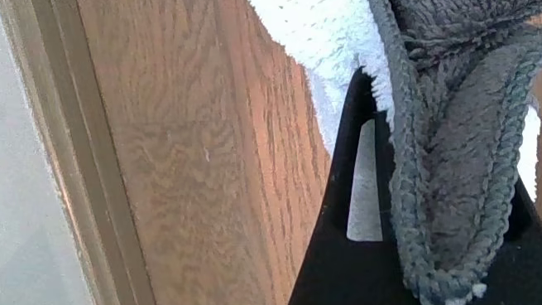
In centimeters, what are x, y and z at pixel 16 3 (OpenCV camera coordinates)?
(-18.3, -11.0, 42.3)

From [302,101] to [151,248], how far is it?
24.0cm

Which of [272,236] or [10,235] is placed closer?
[10,235]

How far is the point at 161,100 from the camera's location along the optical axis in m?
0.521

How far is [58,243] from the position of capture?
1.661 feet

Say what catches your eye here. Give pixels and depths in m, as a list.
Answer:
- baseboard (41, 86): 0.457 m

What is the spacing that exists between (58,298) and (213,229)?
150mm

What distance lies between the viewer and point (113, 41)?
0.499 meters

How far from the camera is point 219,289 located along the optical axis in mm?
629

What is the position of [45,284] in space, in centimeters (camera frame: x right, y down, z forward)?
(-18.1, 10.7, 49.3)

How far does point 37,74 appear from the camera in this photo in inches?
17.79

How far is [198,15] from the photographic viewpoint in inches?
18.70

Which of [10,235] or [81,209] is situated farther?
[81,209]

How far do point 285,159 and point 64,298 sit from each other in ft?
0.739

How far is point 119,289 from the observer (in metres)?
0.578

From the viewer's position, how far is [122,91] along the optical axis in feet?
1.714

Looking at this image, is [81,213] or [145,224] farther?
[145,224]

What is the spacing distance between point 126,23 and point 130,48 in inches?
0.90
